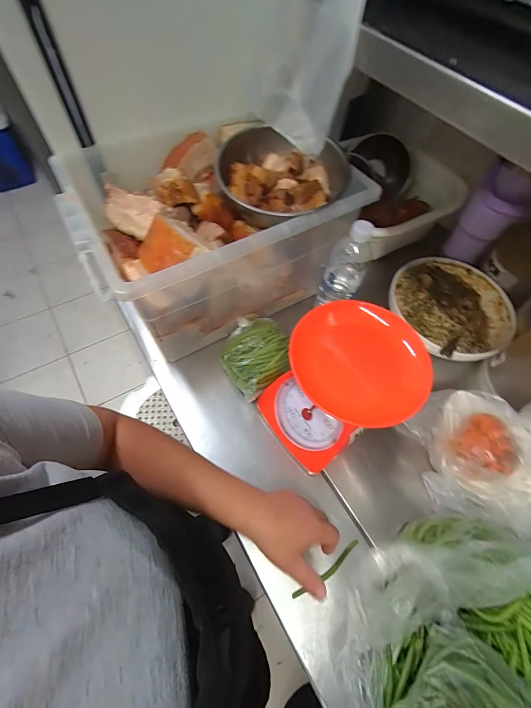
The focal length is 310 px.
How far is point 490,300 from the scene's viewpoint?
1.967ft

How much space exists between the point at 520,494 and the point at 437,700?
0.788ft

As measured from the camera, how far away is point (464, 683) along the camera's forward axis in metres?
0.279

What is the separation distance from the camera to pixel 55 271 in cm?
166.8

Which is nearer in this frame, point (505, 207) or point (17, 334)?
point (505, 207)

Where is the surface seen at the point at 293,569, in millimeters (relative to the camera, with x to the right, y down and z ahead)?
(29, 226, 327)

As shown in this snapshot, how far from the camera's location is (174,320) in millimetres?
437

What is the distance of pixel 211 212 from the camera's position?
18.88 inches

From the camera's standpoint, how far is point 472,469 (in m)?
0.406

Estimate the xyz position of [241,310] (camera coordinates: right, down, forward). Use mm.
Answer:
(-39, -71, 511)

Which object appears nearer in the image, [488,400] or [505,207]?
[488,400]

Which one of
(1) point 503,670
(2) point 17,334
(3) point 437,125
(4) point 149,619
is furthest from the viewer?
(2) point 17,334

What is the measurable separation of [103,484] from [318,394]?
0.729 feet

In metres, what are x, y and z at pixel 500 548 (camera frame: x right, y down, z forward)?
(0.264, 0.218, 0.350)

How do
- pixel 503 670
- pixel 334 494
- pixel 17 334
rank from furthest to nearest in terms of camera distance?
pixel 17 334, pixel 334 494, pixel 503 670

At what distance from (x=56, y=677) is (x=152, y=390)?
28.32 inches

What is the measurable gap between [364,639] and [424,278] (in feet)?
1.835

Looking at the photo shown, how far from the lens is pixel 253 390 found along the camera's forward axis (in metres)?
0.459

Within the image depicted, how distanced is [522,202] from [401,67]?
381mm

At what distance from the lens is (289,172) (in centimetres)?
47.7

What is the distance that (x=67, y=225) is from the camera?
0.387m

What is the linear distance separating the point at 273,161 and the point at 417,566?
1.816ft

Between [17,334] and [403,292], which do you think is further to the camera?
[17,334]
